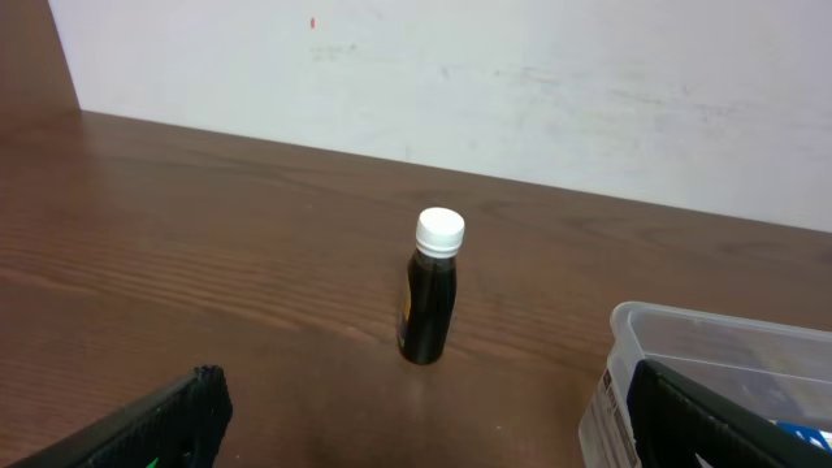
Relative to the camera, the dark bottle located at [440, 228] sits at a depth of 0.259 m.
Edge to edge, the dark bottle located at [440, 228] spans 0.032 m.
